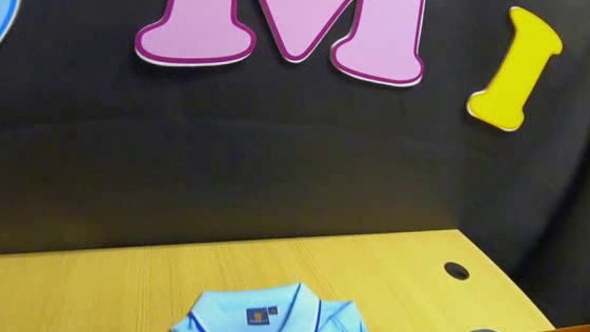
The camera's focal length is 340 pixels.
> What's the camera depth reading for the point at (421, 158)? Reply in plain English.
51.5cm.
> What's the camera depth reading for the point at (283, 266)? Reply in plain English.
49.5cm.
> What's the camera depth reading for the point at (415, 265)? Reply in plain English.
56.0cm.
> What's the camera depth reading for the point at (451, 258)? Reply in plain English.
60.7cm.
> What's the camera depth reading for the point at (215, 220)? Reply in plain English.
45.8cm.
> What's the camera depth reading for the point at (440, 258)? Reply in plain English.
59.8cm.
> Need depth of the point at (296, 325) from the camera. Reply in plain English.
That's 36.5cm.
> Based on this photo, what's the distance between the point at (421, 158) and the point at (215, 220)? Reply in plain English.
Straight line: 33.6cm.
